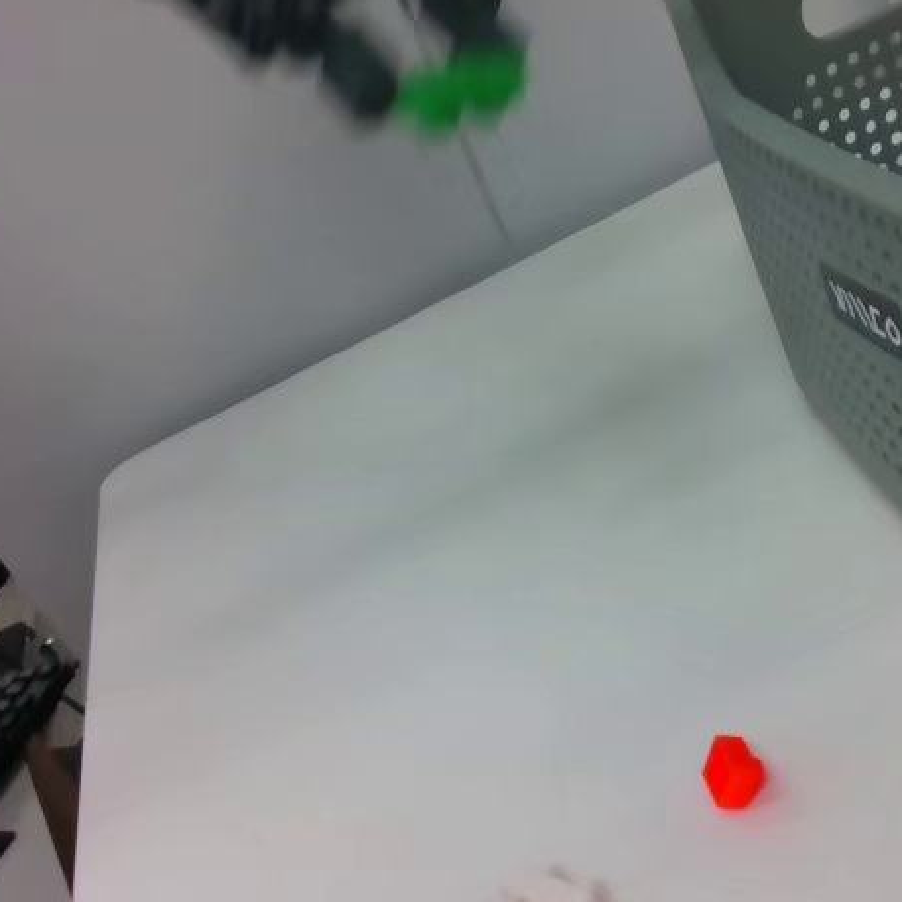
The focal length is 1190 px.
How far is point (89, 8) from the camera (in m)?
0.698
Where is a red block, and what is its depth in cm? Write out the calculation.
Location: (733, 774)
Edges: (734, 735), (734, 808)
Span in pixels = 808 - 735 = 73 px
Real span ≈ 2.2 cm
Depth = focal length * real span / span in pixels = 1190 * 2.2 / 73 = 35.9 cm
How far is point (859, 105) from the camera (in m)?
0.519
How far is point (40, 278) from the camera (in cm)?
75.6
